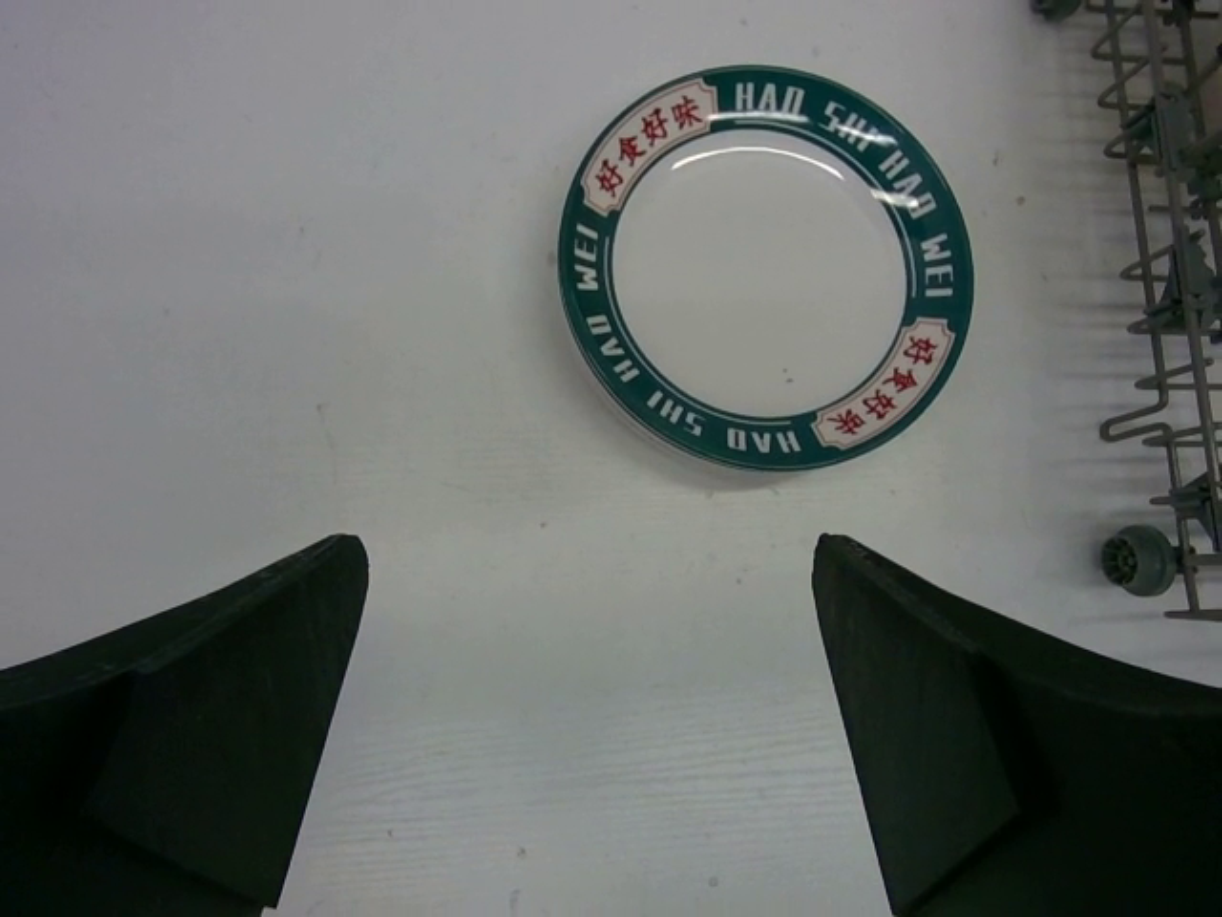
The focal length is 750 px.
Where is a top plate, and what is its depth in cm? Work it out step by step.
Position in the image: (766, 256)
Endpoints: (560, 268), (970, 268)
Apparent size = 970 - 560 = 410 px
True size ~ 19.9 cm
Distance from the camera = focal length * true size / apparent size = 750 * 19.9 / 410 = 36.4 cm
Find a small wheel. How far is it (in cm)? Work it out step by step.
Position in the image: (1138, 554)
Endpoints: (1139, 526), (1139, 595)
Apparent size = 595 - 526 = 69 px
True size ~ 3.4 cm
Distance from the camera = focal length * true size / apparent size = 750 * 3.4 / 69 = 37.0 cm
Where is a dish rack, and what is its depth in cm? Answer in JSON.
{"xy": [1165, 144], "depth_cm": 34.5}
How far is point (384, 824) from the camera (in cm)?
34.0
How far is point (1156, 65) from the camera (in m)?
0.353
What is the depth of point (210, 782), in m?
0.093
